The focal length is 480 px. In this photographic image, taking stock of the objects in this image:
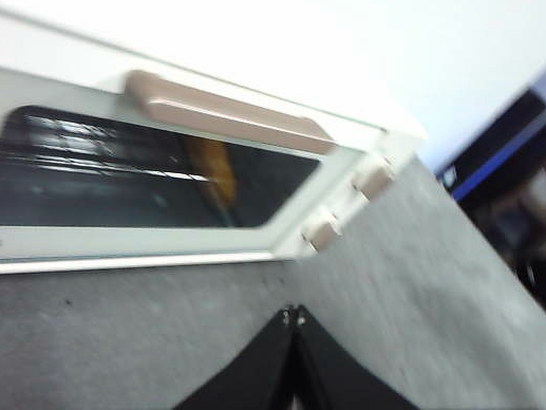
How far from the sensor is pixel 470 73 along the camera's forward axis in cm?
127.8

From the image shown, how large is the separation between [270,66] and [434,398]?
40.4 centimetres

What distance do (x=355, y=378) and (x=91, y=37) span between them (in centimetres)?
18.1

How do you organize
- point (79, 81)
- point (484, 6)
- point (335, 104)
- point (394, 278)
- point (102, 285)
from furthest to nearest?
point (484, 6)
point (394, 278)
point (102, 285)
point (335, 104)
point (79, 81)

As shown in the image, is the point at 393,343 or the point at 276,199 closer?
the point at 276,199

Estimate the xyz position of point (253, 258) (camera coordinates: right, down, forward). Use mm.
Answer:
(-18, 50, 447)

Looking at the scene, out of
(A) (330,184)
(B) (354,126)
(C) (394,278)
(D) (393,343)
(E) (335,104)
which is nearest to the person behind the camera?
(E) (335,104)

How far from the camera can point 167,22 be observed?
9.70 inches

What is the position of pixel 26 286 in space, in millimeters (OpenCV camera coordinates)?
(-167, 56, 334)

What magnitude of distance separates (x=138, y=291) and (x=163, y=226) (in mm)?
71

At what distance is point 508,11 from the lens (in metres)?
1.128

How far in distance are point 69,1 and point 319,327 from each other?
0.172m

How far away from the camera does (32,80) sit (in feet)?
0.702

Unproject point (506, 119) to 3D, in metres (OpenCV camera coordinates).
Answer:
(0.813, -0.296, 1.660)

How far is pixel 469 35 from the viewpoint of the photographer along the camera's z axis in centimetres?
114.1

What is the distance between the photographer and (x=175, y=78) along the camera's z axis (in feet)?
0.785

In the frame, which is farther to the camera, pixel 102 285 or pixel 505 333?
pixel 505 333

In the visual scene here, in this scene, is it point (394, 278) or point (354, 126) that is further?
point (394, 278)

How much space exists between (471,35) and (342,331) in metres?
0.931

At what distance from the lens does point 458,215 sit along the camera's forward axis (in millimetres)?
951

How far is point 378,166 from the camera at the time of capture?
40.3 centimetres

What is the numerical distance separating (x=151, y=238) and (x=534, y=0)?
1.169 metres

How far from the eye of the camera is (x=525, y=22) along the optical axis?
1.189 meters
